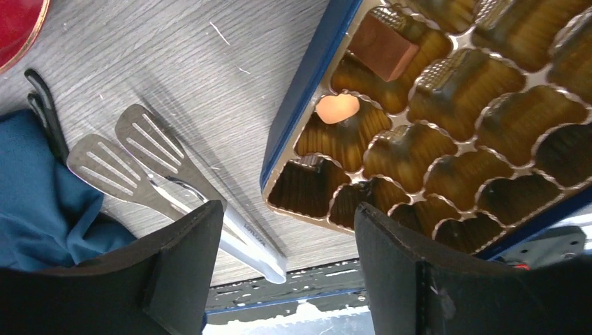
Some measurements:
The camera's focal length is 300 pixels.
Q1. Which way, right or left, should the robot turn its wrist to bring the dark blue cloth seen at (x=52, y=234) to the middle of the picture?
[1] left
[2] right
A1. 1

Q2. Within the frame, could more equal-width items be lined up side by side to the right of the tray seen at (x=461, y=149) than to its left?
[1] yes
[2] no
A2. 2

